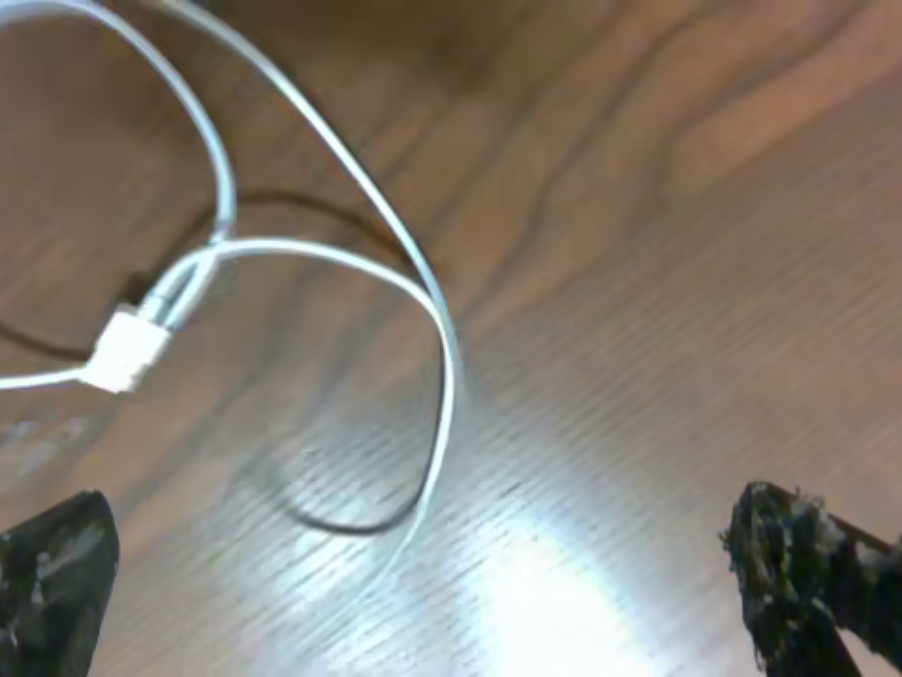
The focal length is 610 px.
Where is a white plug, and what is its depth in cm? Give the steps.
Position in the image: (130, 345)
Edges: (100, 338), (145, 369)
Size in pixels = sqrt((145 - 100)^2 + (369 - 338)^2) = 55 px
Real size: about 1.5 cm
Distance = focal length * real size / size in pixels = 610 * 1.5 / 55 = 16.6 cm
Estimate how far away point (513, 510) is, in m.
0.20
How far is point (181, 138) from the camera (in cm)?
16.8
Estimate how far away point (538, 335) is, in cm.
18.8
